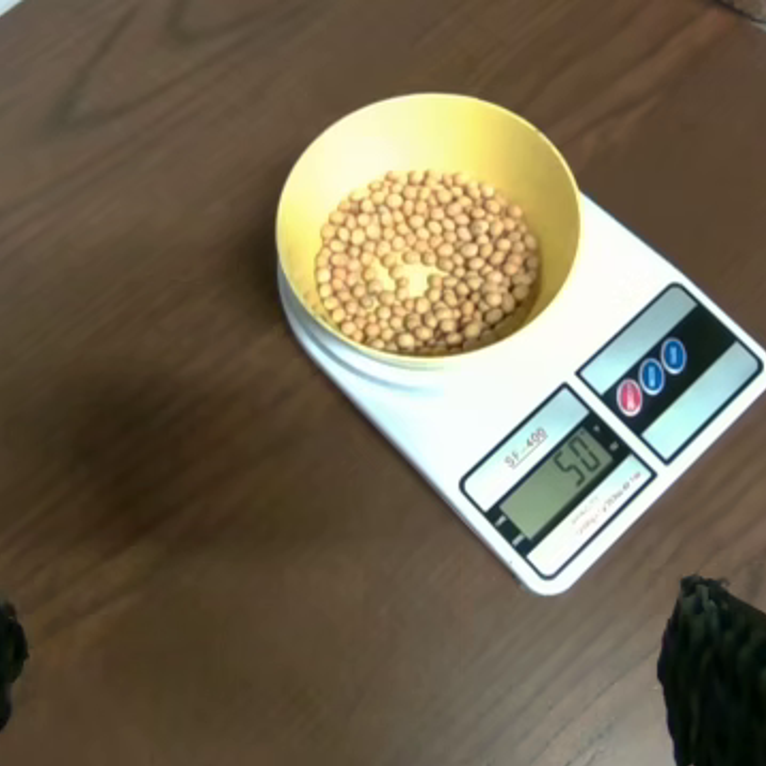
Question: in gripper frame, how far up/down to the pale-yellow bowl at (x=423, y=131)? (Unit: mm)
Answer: 38 mm up

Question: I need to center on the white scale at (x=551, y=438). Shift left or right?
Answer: Right

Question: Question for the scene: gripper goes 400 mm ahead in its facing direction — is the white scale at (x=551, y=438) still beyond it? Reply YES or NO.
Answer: NO

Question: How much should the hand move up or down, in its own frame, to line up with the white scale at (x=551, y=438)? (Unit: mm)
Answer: 81 mm down

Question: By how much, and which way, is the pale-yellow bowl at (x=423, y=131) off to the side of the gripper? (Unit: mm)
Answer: 34 mm right

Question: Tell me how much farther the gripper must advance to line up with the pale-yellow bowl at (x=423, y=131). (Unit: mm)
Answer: 258 mm

